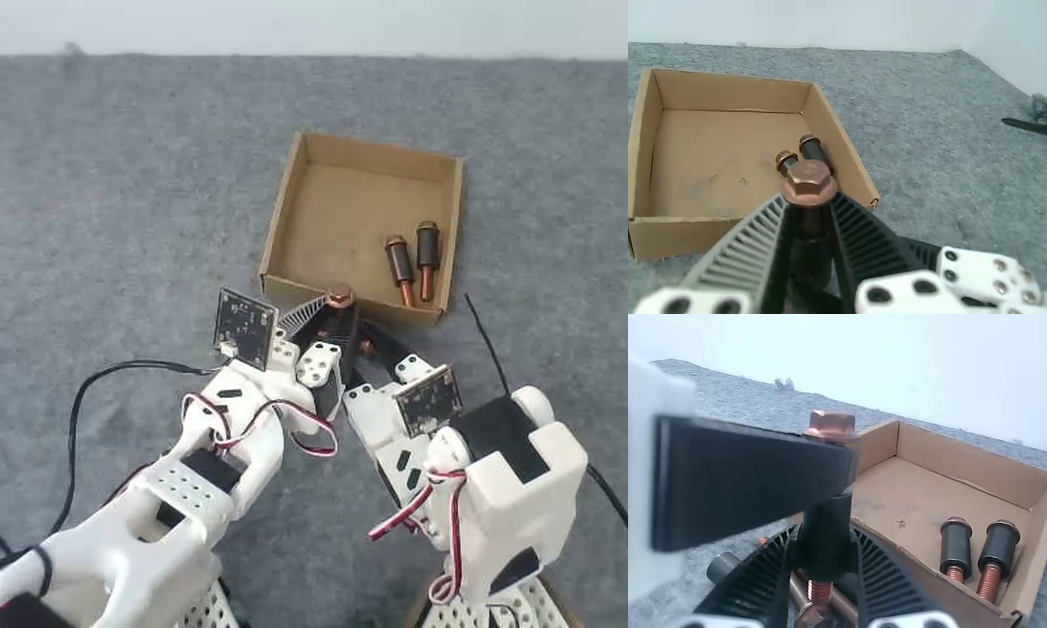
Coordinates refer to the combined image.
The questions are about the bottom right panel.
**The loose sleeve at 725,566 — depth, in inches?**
6.7 in.

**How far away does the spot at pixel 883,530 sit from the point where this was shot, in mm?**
220 mm.

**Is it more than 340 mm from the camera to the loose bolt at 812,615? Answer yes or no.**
No.

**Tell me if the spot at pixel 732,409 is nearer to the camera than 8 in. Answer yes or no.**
No.

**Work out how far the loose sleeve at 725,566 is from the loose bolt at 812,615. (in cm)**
5.8 cm.

